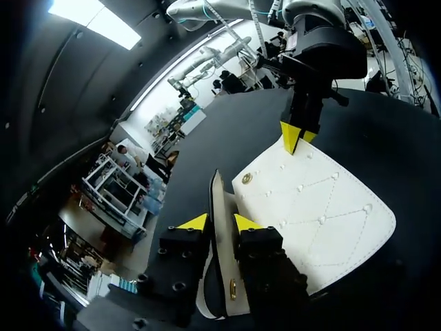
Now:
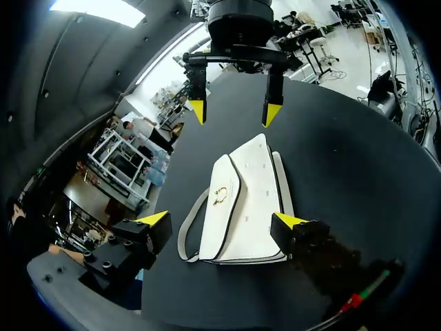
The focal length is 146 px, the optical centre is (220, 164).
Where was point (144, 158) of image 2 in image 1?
[139, 186]
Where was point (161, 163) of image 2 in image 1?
[157, 192]
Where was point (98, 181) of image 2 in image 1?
[92, 206]
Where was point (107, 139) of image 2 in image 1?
[101, 165]
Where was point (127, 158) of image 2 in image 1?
[122, 185]
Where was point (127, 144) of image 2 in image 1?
[122, 171]
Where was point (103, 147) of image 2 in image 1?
[97, 173]
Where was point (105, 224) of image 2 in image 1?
[101, 251]
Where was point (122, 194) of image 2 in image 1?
[118, 221]
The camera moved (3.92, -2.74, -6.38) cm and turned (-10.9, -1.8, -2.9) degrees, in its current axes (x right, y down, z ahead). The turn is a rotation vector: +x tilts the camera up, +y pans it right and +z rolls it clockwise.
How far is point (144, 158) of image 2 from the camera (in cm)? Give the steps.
Same point in image 1: (139, 186)
Lens distortion: too large to triangulate
Depth ≈ 385.3 cm
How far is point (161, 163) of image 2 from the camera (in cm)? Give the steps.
Same point in image 1: (157, 192)
Lens distortion: too large to triangulate
Depth ≈ 354.7 cm
